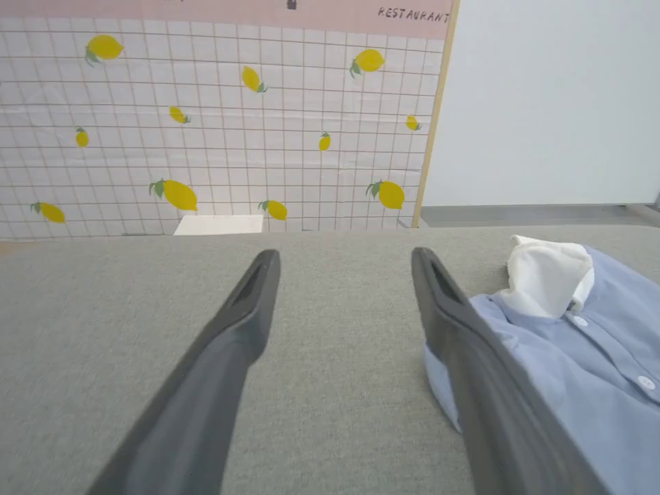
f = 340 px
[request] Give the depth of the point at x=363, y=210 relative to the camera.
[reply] Around 990 mm.
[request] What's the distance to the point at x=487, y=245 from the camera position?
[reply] Around 441 mm.
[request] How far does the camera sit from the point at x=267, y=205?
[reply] Around 942 mm.
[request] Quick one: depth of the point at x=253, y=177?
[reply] Around 892 mm.
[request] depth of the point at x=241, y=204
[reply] Around 929 mm.
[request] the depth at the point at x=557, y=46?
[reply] Around 993 mm.
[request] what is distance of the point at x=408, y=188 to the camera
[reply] Around 972 mm.
